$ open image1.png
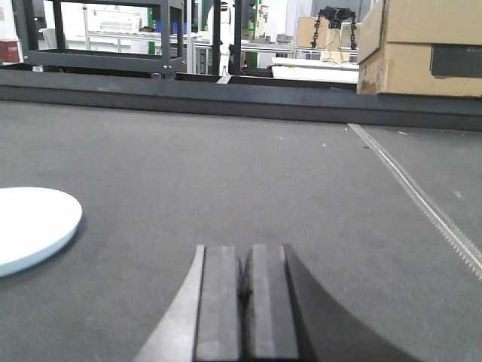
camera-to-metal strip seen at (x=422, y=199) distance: 56.7 centimeters
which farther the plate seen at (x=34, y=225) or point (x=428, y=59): Point (x=428, y=59)
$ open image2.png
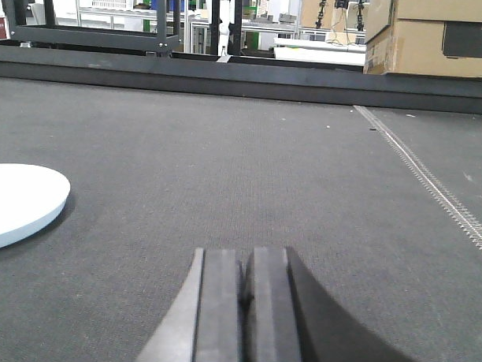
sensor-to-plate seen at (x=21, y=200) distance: 43.5 centimeters
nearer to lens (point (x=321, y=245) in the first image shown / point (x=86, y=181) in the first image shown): Point (x=321, y=245) in the first image shown
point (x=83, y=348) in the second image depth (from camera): 27.3 centimeters
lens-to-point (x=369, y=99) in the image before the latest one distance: 95.2 centimeters
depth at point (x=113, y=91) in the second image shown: 93.2 centimeters
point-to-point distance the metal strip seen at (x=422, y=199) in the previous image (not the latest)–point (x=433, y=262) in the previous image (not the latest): 17.3 centimeters
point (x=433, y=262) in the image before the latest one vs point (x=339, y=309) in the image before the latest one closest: Point (x=339, y=309) in the image before the latest one
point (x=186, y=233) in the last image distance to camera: 40.9 centimeters
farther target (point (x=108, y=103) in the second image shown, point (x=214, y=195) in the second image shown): Point (x=108, y=103) in the second image shown
